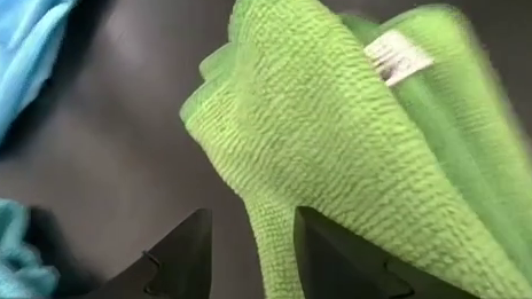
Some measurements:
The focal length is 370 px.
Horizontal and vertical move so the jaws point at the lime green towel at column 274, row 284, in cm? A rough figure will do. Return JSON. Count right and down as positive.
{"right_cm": 1, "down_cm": 2}

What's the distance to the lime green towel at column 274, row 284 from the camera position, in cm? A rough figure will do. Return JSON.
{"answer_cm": 12}

